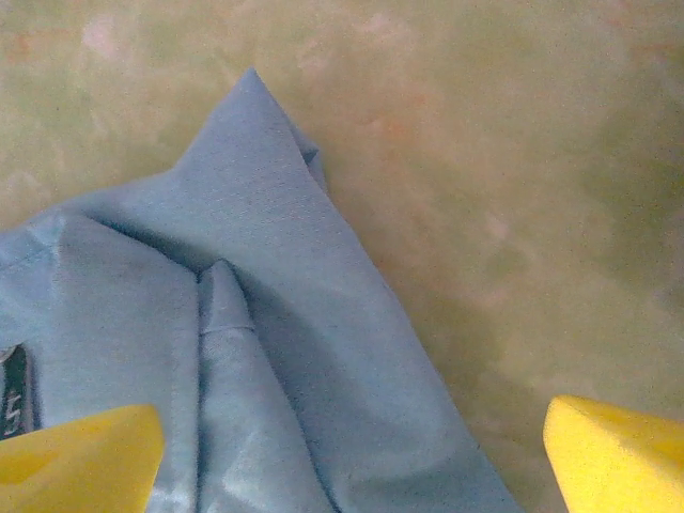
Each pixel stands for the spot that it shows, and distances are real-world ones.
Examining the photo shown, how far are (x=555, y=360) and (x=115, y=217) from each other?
16.0cm

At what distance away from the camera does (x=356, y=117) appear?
15.0 cm

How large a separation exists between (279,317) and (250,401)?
2.9cm

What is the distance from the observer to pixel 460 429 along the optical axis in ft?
0.462

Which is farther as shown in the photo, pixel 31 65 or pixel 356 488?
pixel 31 65

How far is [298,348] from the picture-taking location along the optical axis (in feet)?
0.484

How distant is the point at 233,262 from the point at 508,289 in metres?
0.095

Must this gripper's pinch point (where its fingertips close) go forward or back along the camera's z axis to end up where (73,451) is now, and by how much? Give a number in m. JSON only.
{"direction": "back", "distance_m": 0.023}

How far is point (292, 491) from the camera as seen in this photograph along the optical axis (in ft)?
0.422

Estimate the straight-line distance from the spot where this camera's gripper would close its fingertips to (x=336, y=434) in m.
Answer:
0.058

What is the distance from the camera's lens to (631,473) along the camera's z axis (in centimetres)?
6.6

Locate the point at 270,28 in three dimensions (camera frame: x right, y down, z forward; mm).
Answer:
(-28, -86, 155)

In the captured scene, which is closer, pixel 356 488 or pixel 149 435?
pixel 149 435

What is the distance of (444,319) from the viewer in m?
0.148

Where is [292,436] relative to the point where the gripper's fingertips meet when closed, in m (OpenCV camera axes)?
(-0.019, 0.022, 0.042)

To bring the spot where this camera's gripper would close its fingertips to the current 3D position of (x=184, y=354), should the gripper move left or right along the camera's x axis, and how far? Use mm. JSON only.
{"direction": "left", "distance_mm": 56}

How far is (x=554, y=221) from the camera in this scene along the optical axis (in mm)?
137

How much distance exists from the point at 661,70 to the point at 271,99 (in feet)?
0.398

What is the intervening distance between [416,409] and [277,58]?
0.447 ft

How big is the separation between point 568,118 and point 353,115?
72 mm

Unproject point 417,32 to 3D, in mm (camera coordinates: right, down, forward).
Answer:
(25, -78, 143)

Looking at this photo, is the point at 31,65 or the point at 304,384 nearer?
the point at 304,384

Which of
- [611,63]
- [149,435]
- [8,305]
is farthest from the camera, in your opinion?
[8,305]

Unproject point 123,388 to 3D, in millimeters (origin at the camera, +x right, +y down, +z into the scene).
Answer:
(-73, 43, 136)

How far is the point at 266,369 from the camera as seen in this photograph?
0.464 feet

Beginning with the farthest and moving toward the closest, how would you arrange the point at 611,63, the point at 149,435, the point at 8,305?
the point at 8,305 > the point at 611,63 > the point at 149,435

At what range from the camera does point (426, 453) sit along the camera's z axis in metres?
0.140
